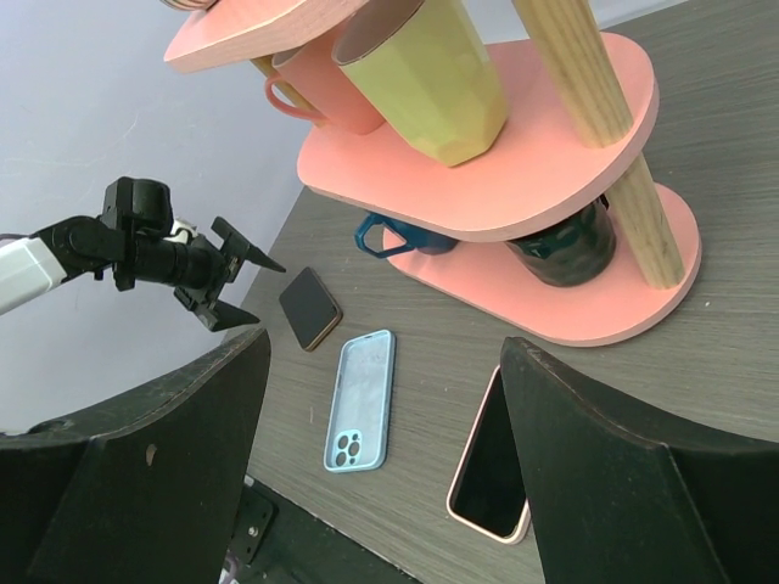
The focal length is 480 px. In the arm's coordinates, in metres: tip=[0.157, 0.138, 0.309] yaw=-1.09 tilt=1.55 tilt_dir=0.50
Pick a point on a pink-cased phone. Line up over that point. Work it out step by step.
Pink-cased phone: at (458, 477)
Where the gripper would land: (645, 526)
Error right in the picture: about -0.141 m
Error up in the picture: about 0.057 m
Picture right, in the arm's axes = (cos(yaw), sin(yaw)) = (cos(-1.09), sin(-1.09)) = (0.462, -0.887)
Picture up, in the arm's axes = (-sin(yaw), cos(yaw)) = (0.887, 0.462)
Move = error right * picture right + error up * picture up = -0.141 * (0.462, -0.887) + 0.057 * (0.887, 0.462) = (-0.015, 0.151) m
Target = tip + move = (0.157, 0.138) + (-0.015, 0.151) = (0.142, 0.289) m
Length of the move = sqrt((-0.015)^2 + 0.151^2) = 0.152 m
Lined up to begin with (within 0.02 m)? 0.152 >= 0.02, so no
